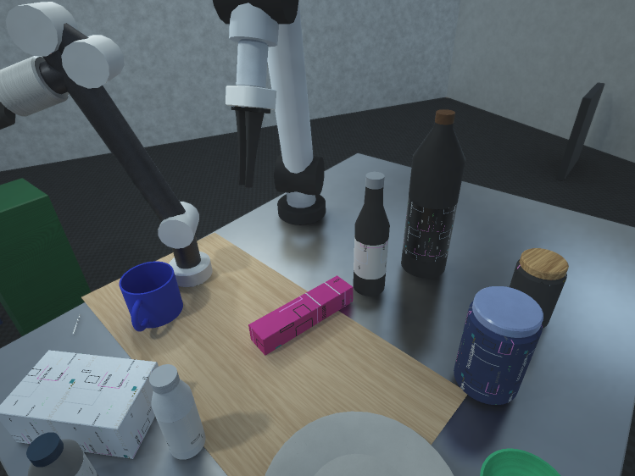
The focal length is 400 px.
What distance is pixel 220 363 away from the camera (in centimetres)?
62.7

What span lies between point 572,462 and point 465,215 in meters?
0.59

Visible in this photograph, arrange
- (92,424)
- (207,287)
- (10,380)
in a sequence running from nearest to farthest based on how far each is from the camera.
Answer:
(92,424)
(10,380)
(207,287)

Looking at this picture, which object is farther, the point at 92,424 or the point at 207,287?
the point at 207,287

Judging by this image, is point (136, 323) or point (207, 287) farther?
point (207, 287)

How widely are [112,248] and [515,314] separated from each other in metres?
2.32

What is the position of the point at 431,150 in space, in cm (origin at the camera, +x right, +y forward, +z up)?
(18.8, 66.1, 14.4)

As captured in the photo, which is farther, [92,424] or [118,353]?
[118,353]

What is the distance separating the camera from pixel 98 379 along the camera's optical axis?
1.736 ft

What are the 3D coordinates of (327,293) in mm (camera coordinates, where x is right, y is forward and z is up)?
(18, 701, -96)

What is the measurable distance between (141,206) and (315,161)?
219.2 cm

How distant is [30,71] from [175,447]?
0.54 meters

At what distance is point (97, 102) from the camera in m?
0.59

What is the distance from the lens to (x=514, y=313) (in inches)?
19.57

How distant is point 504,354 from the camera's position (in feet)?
1.63

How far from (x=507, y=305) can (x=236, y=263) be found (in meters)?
0.53

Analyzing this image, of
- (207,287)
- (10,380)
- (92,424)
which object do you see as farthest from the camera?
(207,287)

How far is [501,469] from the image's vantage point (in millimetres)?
480

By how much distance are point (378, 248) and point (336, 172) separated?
559mm

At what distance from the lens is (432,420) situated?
541mm

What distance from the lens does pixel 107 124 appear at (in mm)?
609

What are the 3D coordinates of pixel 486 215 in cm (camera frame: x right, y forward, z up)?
(40.9, 97.5, 5.5)

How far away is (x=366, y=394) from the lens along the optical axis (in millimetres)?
576
